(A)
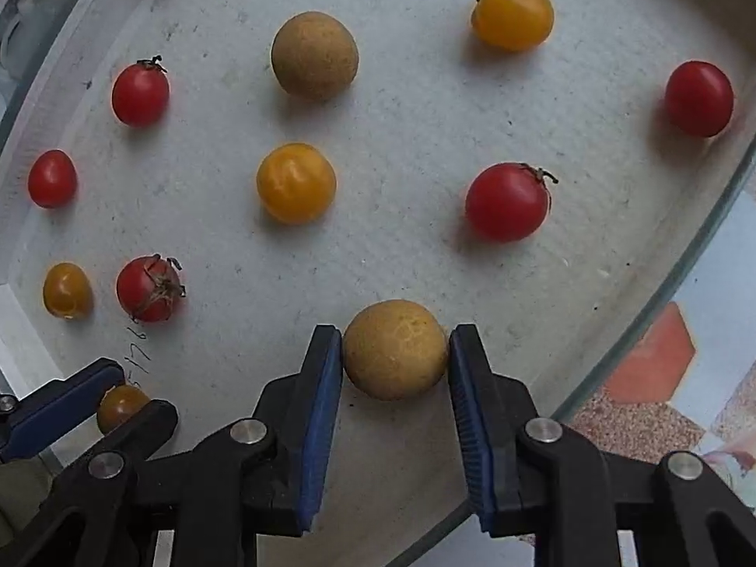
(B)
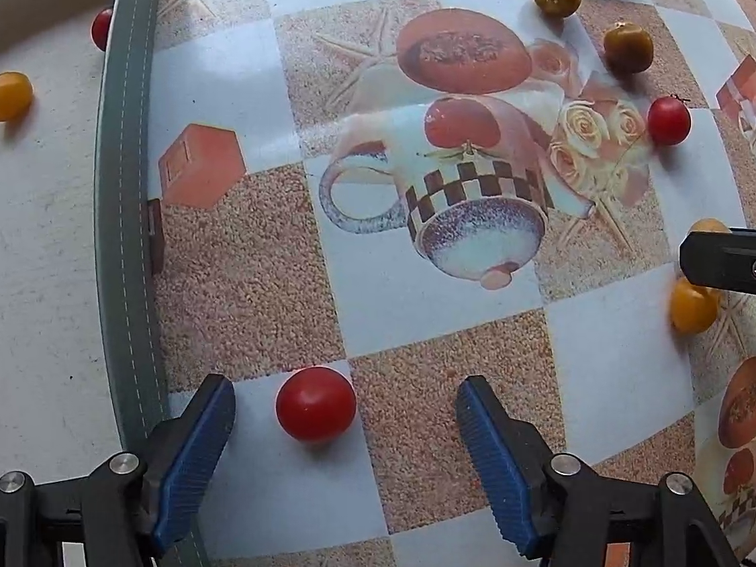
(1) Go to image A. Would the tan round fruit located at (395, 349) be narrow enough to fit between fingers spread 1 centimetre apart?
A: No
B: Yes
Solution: A
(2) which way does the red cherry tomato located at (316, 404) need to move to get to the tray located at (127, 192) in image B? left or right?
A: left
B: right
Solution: A
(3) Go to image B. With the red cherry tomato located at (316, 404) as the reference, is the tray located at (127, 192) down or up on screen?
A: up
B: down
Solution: A
